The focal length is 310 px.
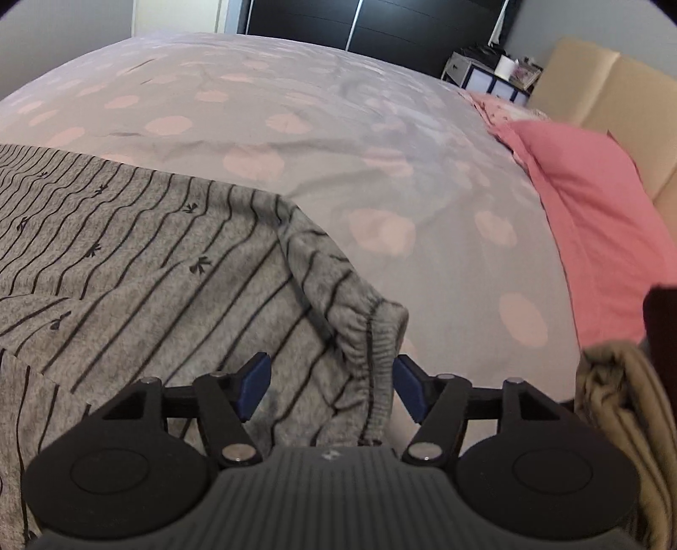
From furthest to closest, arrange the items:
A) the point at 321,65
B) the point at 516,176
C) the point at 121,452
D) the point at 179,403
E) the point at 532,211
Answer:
the point at 321,65, the point at 516,176, the point at 532,211, the point at 179,403, the point at 121,452

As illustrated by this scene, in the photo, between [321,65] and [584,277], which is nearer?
[584,277]

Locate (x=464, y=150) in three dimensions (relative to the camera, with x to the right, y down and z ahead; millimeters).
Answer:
(244, -257, 530)

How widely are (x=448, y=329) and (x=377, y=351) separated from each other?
0.11m

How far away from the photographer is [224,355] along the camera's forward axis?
188mm

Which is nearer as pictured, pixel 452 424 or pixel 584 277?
pixel 452 424

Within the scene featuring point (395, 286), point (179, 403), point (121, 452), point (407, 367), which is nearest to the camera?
point (121, 452)

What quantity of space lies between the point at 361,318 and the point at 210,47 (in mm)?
1029

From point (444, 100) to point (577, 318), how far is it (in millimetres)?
774

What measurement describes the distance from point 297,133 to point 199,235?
0.24 meters

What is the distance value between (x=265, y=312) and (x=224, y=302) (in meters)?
0.03

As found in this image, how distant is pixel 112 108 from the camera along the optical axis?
378mm

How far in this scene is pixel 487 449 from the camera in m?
0.05

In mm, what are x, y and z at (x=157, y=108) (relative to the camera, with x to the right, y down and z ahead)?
(-286, -284, 394)

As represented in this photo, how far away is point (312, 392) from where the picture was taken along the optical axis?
185 mm

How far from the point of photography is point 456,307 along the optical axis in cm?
27.0

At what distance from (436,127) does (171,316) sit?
60.0 centimetres

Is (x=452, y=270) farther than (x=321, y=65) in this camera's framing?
No

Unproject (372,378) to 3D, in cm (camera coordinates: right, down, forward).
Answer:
(2.2, 5.3, 17.7)

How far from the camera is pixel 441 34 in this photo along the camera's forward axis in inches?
58.25

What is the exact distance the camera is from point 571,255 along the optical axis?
379mm

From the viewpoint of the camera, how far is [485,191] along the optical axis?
0.44 meters

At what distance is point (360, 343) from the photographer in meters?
0.18
